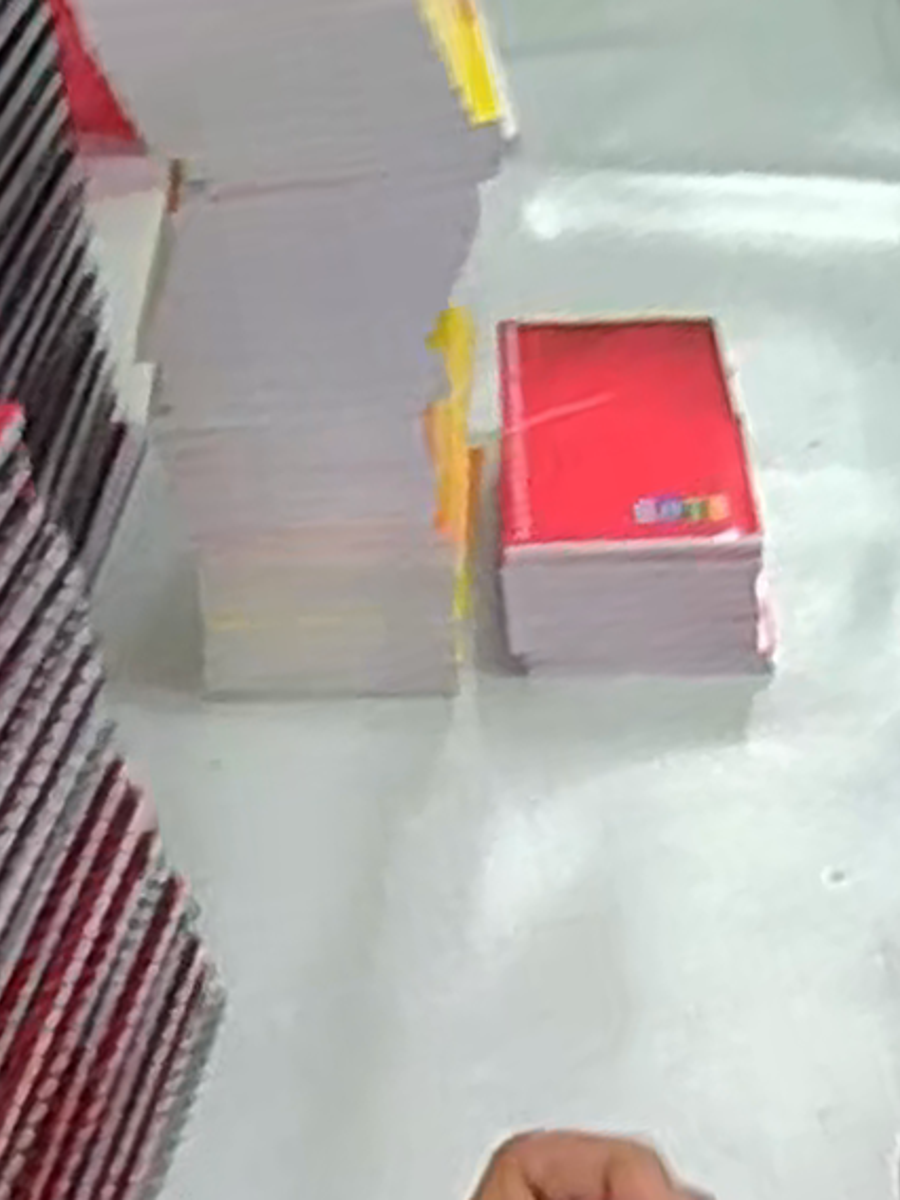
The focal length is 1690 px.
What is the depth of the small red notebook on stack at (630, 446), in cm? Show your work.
Endpoints: (501, 432), (743, 432)
Physical size ≈ 8.5 cm
Size in the image = 743 - 501 = 242 px
Depth = focal length · physical size / size in the image = 1690 · 8.5 / 242 = 59.4 cm
